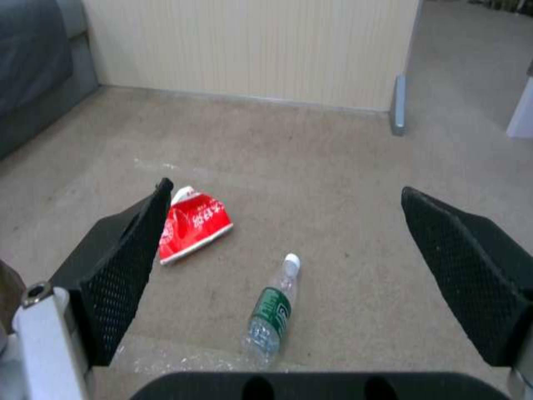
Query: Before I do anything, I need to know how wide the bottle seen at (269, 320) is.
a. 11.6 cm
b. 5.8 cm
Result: b
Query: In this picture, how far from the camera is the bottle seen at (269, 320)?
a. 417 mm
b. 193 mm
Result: a
